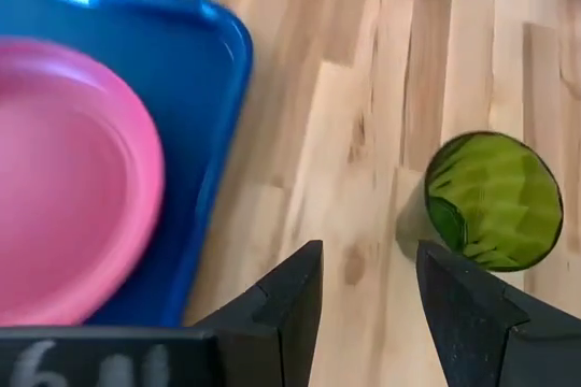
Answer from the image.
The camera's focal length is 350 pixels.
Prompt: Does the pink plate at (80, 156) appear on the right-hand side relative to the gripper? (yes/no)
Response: no

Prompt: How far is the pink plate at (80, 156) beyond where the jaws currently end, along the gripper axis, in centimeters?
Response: about 18.7 centimeters

